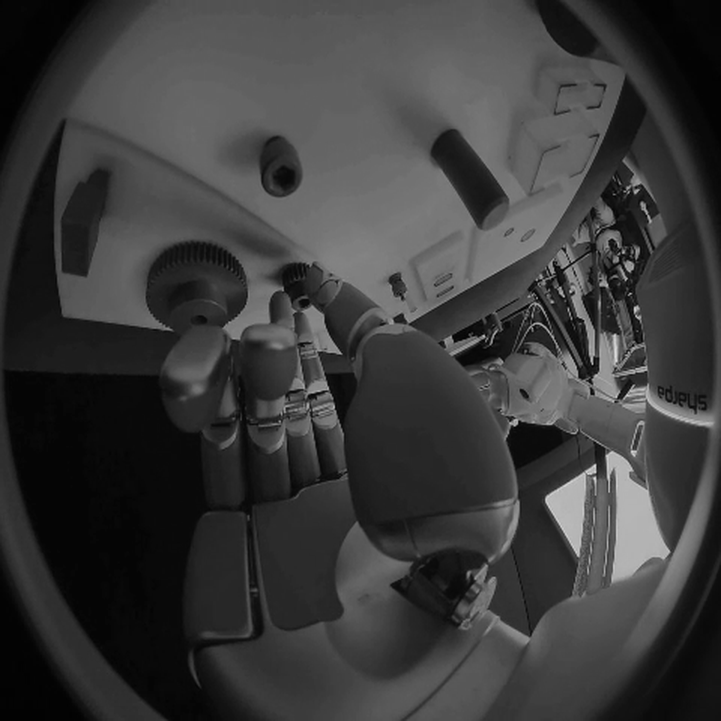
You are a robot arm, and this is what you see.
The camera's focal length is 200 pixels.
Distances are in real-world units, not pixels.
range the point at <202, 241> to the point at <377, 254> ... 4 in
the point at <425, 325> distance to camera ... 15 in
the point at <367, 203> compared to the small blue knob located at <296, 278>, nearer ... the point at <367, 203>
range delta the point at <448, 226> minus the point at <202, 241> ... 2 in
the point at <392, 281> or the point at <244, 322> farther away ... the point at <392, 281>
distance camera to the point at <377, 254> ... 6 in
